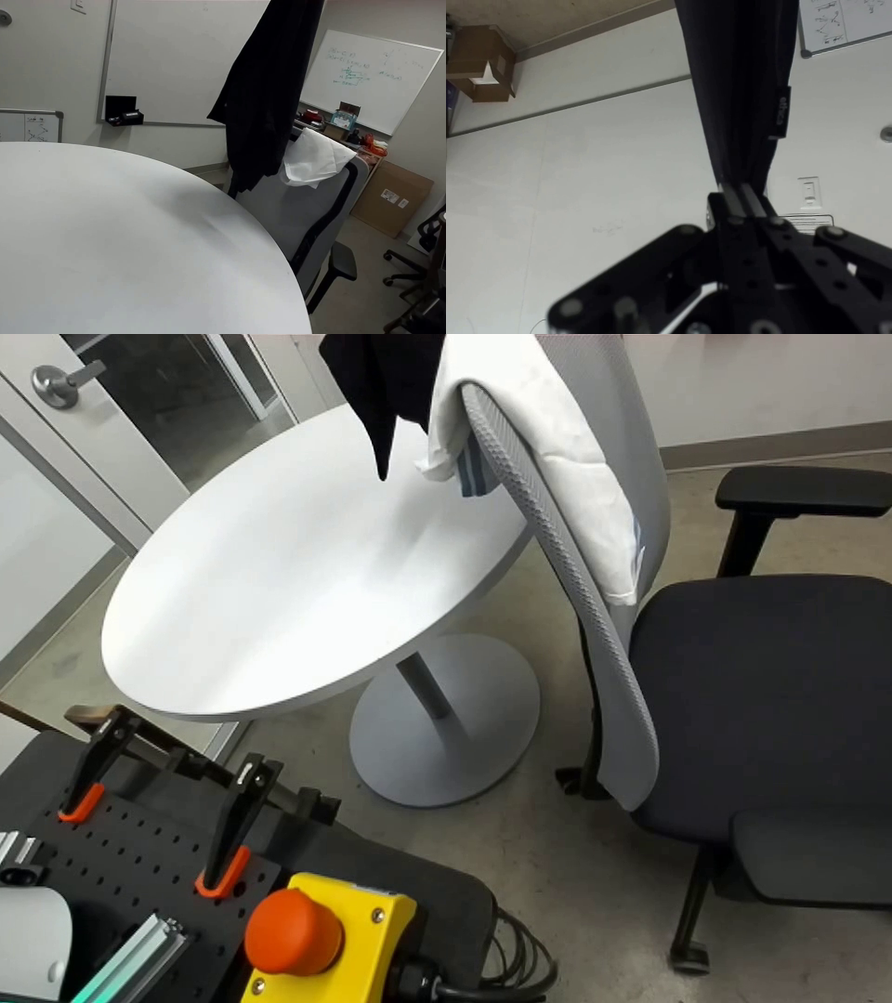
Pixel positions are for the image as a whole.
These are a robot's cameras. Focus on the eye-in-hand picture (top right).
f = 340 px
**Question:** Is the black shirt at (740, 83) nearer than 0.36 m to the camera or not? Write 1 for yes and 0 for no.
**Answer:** 1

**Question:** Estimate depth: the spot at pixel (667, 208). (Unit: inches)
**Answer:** About 57.5 in from the camera.

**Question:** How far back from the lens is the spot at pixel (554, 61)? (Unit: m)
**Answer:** It's roughly 2.233 m from the lens.

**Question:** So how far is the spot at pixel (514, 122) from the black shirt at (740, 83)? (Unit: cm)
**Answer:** Estimated: 235.3 cm.

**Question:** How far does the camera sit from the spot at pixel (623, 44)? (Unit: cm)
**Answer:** I'd say 194.8 cm.

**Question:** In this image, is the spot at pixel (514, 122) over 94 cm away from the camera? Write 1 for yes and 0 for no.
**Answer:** 1

